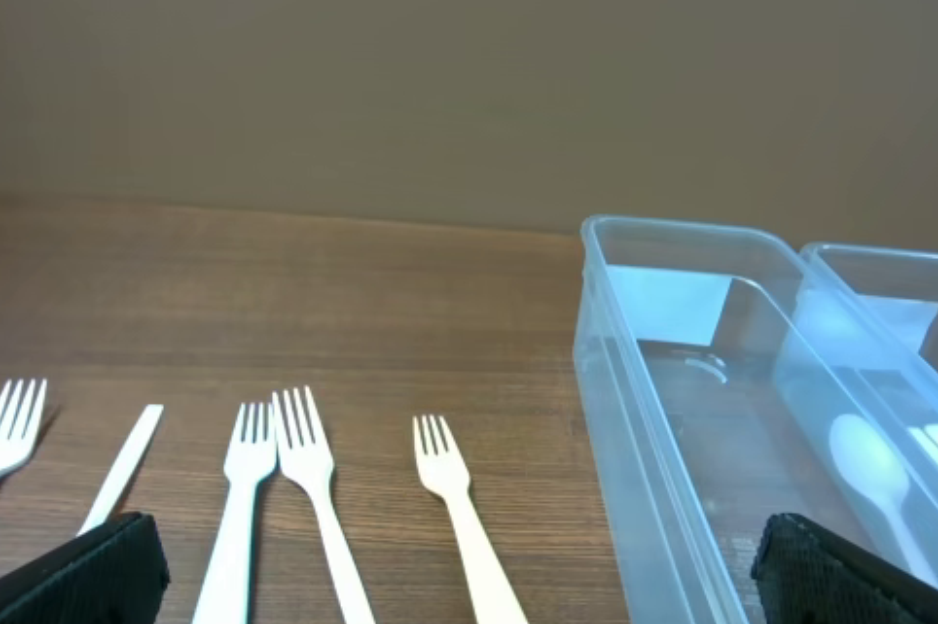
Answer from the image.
Compared to the white plastic fork located at x=0, y=455, does the white spoon located at x=868, y=465 lie to the left or the right in this wrist-camera image? right
What sideways direction in this view does the container located at x=726, y=348 need to be moved for it to be in line with the gripper? left
To reach the white spoon located at x=868, y=465 in this image, which way should the container located at x=726, y=348 go vertically? down
The direction from the white plastic fork located at x=0, y=455 to the container located at x=726, y=348 in the image: down or up? up
